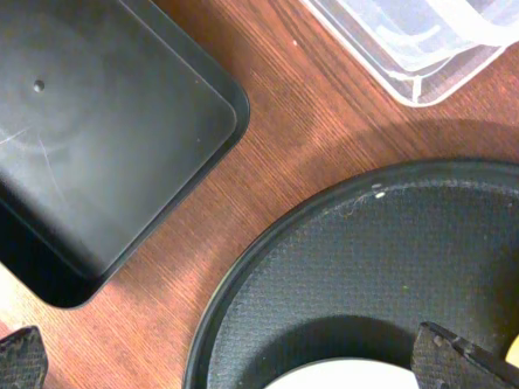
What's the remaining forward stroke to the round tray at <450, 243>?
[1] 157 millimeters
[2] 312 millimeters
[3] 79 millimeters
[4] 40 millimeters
1
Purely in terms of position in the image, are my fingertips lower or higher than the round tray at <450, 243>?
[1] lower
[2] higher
1
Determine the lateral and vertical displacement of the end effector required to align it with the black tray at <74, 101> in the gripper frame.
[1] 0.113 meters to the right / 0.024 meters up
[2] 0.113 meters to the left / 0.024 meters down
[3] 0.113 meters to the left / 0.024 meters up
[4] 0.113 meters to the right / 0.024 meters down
3
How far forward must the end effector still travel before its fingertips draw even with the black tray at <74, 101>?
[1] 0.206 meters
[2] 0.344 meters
1
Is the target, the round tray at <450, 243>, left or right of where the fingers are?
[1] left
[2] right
2
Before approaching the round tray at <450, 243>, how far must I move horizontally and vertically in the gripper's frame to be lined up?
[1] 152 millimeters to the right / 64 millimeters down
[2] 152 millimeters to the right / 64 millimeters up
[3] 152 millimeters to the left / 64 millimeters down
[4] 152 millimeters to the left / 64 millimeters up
1
